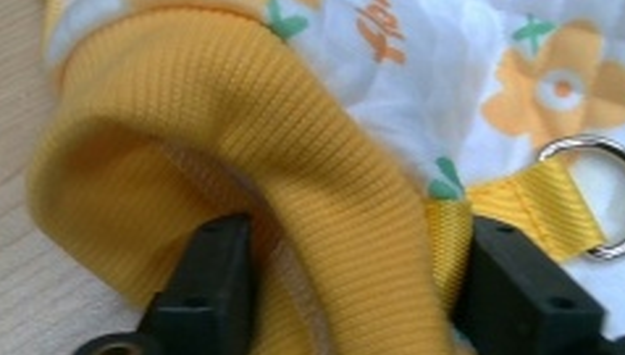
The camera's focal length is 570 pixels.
Straight-line distance, the spot at (x=319, y=138) to the spot at (x=455, y=259)? Answer in cm. Digits only.
3.1
Measure how far the spot at (x=132, y=209) and the spot at (x=479, y=140) are from each other. Answer in cm. Digits only.
7.2
how far away is the spot at (x=484, y=230) from the camera in this shot
Answer in cm. Digits only.
8.8
Could you estimate how far the spot at (x=90, y=211) is from the camera? Answer in cm. Digits only.
8.4
I need to know if the spot at (x=132, y=209) is closer than 6 centimetres to the camera. Reply YES or NO.
NO
Which would the camera see as farther away: the spot at (x=479, y=140) or the spot at (x=455, y=259)?
spot at (x=479, y=140)
